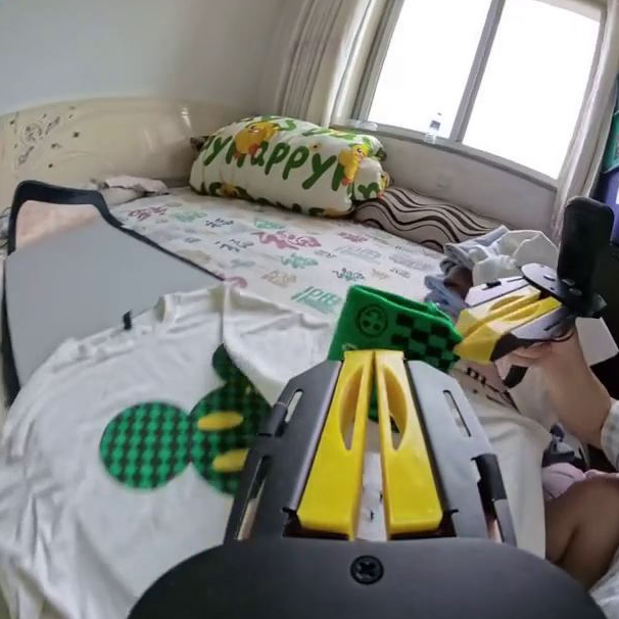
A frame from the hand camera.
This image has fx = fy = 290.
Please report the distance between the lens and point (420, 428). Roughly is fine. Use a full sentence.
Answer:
Measured from the camera, point (420, 428) is 3 in away.
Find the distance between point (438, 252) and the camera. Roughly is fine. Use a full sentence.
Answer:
The z-distance from the camera to point (438, 252) is 47 in.
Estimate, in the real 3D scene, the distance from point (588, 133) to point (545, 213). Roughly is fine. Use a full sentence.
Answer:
Point (545, 213) lies at a distance from point (588, 133) of about 19 in.
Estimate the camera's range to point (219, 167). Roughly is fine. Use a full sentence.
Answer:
Point (219, 167) has a depth from the camera of 55 in.
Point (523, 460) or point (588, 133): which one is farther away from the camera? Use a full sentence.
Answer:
Looking at point (523, 460) and point (588, 133), the one further back is point (588, 133).
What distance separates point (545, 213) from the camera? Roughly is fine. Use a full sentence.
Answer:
The picture puts point (545, 213) at a depth of 43 in.
